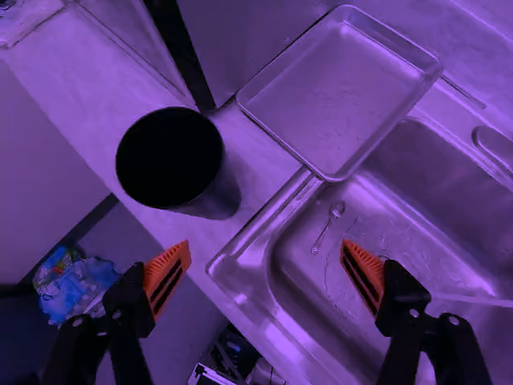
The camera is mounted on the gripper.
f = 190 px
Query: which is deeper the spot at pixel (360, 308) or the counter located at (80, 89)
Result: spot at pixel (360, 308)
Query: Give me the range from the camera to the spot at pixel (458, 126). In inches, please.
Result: 13.3
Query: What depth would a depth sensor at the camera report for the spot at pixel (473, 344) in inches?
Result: 3.4
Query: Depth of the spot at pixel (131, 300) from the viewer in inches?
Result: 4.3
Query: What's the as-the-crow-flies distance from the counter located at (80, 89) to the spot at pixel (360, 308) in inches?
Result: 31.0
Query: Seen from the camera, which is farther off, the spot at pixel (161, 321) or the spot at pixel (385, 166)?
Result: spot at pixel (161, 321)
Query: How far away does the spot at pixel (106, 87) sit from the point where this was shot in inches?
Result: 14.5
